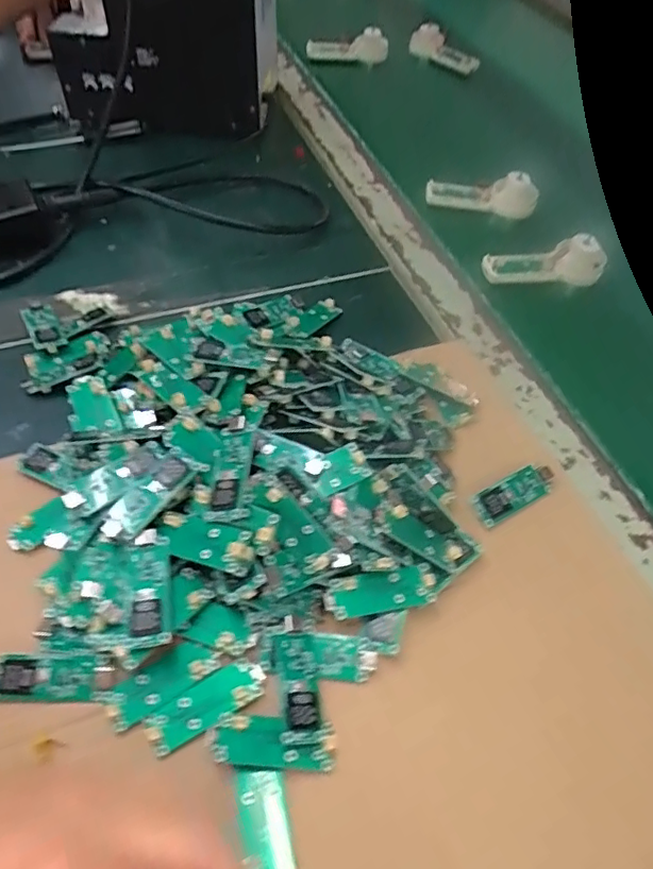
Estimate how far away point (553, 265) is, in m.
0.448
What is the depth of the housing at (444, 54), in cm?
71.7
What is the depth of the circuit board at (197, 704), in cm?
25.7
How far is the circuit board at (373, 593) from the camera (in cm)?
28.2
